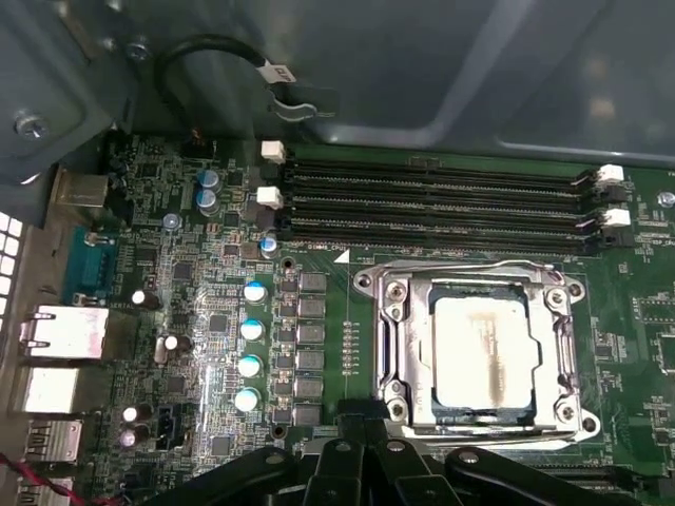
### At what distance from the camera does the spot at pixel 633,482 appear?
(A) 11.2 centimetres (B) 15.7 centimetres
B

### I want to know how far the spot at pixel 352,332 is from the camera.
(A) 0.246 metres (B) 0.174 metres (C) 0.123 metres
B

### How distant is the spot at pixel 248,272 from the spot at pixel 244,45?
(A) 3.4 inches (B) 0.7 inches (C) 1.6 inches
A

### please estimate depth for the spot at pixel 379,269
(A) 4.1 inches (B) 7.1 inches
B

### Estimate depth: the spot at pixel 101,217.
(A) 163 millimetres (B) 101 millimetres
A

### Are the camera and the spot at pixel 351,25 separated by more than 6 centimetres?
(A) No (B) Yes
B

